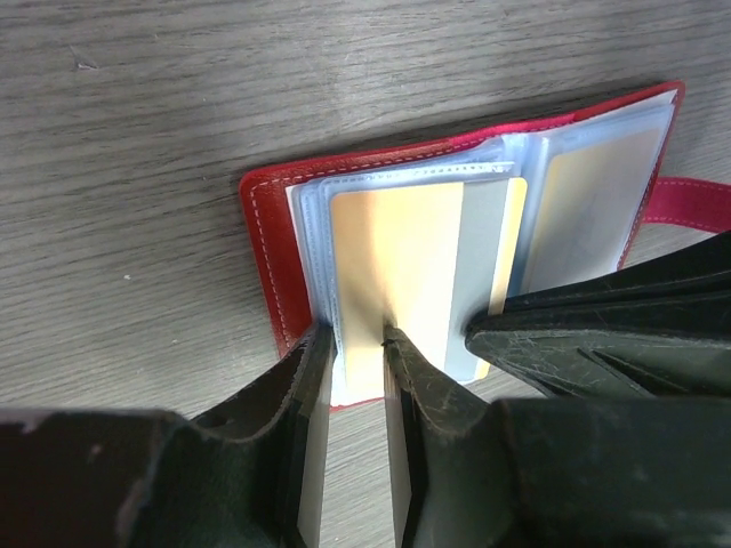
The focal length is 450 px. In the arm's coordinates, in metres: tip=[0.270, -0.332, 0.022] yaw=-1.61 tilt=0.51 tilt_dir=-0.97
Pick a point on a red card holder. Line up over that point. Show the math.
Red card holder: at (689, 202)
Going straight down, the gripper lands at: (356, 331)
Offset right in the image ~ 0.134 m
Offset up in the image ~ 0.028 m
Image right, in the arm's axes = (cos(yaw), sin(yaw)) = (cos(-1.61), sin(-1.61)) = (-0.039, -0.999)
Image up, in the arm's axes = (-sin(yaw), cos(yaw)) = (0.999, -0.039)
Move = offset right * image right + offset up * image up = 0.134 * (-0.039, -0.999) + 0.028 * (0.999, -0.039) = (0.023, -0.135) m
Target = tip + move = (0.270, -0.332) + (0.023, -0.135) = (0.293, -0.467) m
Length of the move = sqrt(0.023**2 + (-0.135)**2) = 0.137 m
Lined up before moving (within 0.02 m)? 0.137 >= 0.02, so no
